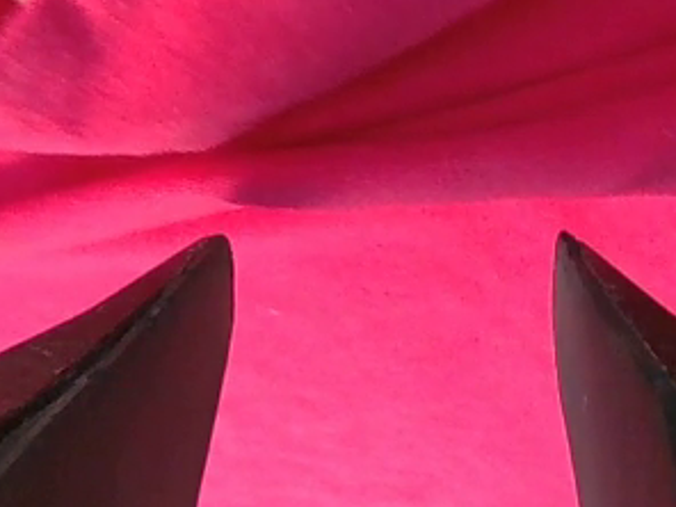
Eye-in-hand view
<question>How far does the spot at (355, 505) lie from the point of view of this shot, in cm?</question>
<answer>Somewhere near 26.8 cm.</answer>
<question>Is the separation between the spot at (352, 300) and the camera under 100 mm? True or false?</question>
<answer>False.</answer>
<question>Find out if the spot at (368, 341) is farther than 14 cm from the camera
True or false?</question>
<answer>True.</answer>
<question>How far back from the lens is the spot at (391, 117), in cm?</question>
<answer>Somewhere near 13.8 cm.</answer>
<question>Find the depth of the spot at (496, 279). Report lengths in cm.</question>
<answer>The camera is 18.5 cm from the spot at (496, 279).</answer>
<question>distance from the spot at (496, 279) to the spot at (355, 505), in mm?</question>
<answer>Around 110 mm.</answer>
